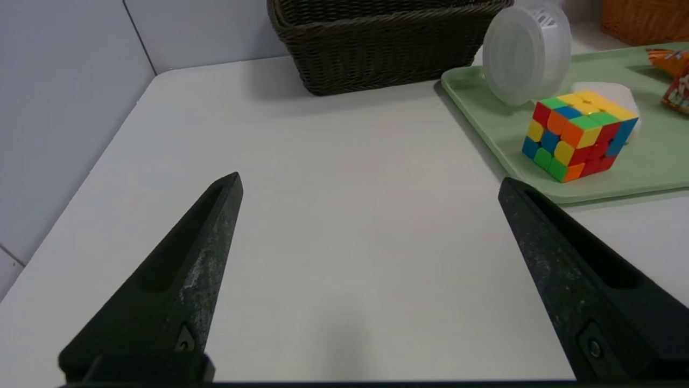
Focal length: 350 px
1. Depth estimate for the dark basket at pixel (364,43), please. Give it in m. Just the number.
0.411
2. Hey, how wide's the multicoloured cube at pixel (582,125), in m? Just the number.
0.078
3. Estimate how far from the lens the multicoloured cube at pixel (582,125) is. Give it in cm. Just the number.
27.5
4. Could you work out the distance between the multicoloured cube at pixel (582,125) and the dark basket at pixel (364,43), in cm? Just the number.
24.8
